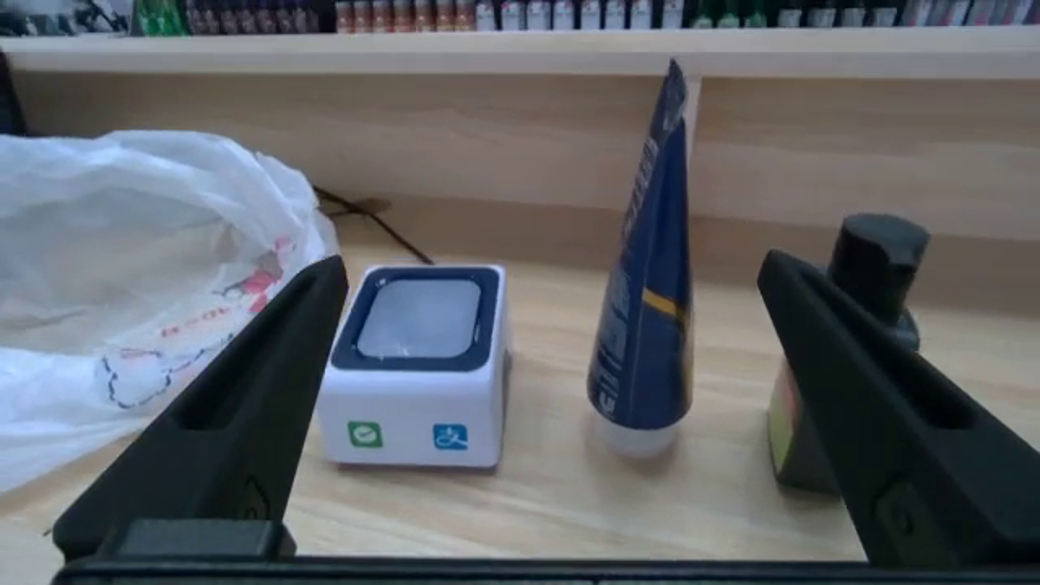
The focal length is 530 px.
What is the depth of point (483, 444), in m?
0.28
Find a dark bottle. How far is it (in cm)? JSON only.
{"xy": [878, 267], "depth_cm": 21.2}
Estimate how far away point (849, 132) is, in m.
0.48
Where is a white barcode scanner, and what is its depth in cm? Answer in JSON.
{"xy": [418, 368], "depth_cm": 28.0}
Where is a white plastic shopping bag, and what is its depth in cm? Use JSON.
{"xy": [130, 277], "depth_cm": 48.5}
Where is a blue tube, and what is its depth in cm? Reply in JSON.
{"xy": [645, 277], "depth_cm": 22.5}
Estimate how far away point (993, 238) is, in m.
0.49
